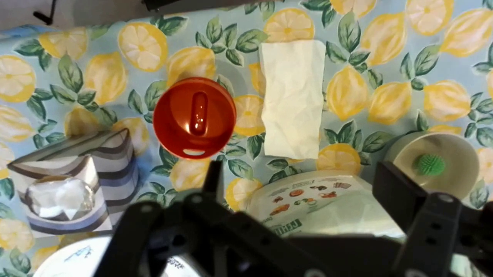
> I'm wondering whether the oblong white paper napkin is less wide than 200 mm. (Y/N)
Y
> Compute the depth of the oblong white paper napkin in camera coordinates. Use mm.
Depth: 448 mm.
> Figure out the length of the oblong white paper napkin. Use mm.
188 mm end to end.
